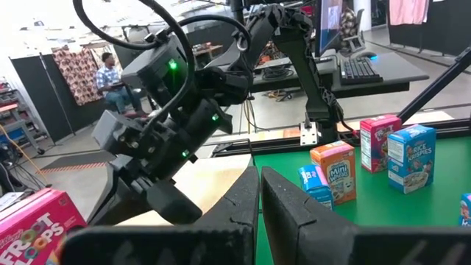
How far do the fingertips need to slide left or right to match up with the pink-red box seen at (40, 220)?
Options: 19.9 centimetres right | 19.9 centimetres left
19.9 centimetres left
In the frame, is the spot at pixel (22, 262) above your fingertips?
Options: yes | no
no
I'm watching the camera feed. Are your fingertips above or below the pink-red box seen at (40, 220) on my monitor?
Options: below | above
above
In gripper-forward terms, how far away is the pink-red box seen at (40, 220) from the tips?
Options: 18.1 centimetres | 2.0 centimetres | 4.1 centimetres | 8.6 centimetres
8.6 centimetres
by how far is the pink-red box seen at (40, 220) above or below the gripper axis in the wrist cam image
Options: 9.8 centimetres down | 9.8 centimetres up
9.8 centimetres down
